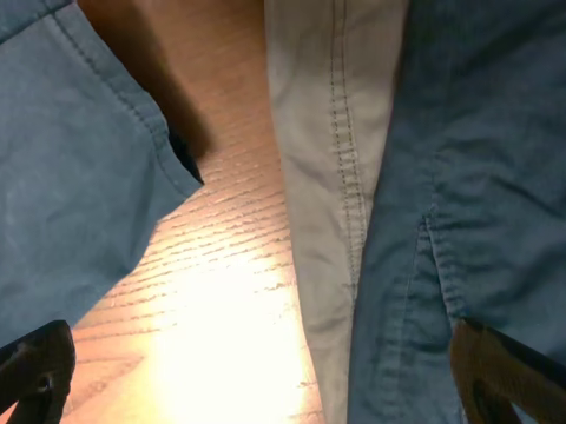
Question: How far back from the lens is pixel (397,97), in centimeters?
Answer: 18.8 cm

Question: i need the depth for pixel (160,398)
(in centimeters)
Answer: 23.8 cm

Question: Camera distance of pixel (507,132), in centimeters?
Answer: 19.5 cm

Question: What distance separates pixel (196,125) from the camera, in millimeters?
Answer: 196 mm

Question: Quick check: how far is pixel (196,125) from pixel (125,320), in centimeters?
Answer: 12.4 cm

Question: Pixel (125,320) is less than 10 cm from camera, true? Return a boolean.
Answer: False

